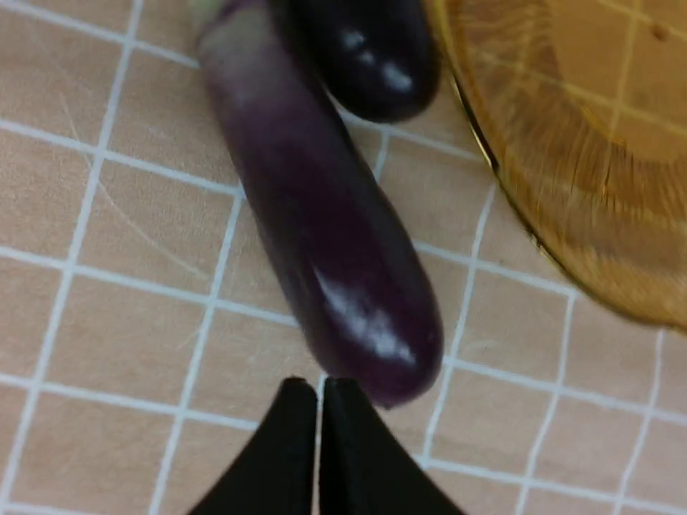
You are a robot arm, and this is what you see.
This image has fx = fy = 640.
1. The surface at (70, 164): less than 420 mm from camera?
yes
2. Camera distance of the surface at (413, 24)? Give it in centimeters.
around 21.4 cm
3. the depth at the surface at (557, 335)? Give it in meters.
around 0.277 m
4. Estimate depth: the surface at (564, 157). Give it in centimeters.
around 28.1 cm
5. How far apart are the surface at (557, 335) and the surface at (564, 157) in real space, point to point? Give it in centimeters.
around 7.5 cm
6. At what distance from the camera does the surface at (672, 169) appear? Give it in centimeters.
around 29.8 cm
